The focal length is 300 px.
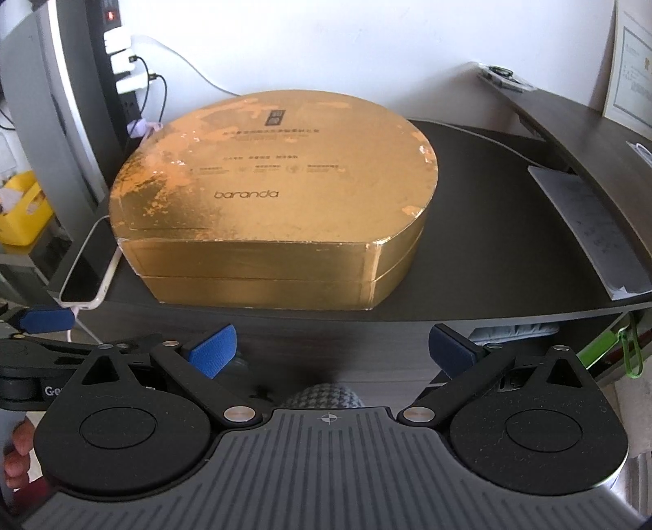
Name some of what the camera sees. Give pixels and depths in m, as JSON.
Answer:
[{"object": "paper sheet", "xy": [590, 228], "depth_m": 0.360}]

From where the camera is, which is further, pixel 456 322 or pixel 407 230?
pixel 456 322

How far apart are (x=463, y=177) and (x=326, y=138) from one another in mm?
250

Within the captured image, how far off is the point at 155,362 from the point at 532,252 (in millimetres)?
412

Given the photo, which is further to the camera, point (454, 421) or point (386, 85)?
point (386, 85)

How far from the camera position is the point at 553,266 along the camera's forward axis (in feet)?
1.07

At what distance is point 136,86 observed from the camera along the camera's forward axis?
46.1cm

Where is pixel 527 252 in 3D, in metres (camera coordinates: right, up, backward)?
(0.252, 0.013, -0.341)

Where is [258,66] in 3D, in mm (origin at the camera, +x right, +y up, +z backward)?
(-139, 360, -466)

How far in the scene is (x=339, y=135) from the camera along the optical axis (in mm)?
306

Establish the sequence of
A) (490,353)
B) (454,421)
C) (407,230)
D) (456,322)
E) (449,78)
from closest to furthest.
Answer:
(454,421) < (490,353) < (407,230) < (456,322) < (449,78)

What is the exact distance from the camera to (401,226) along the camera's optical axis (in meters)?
0.23

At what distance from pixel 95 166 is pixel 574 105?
979 millimetres

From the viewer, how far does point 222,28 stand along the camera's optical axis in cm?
40.2

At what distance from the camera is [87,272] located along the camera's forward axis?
324mm

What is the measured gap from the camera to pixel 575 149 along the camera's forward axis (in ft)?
0.91

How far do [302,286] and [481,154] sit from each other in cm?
43.4

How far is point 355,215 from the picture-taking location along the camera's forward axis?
0.765 feet
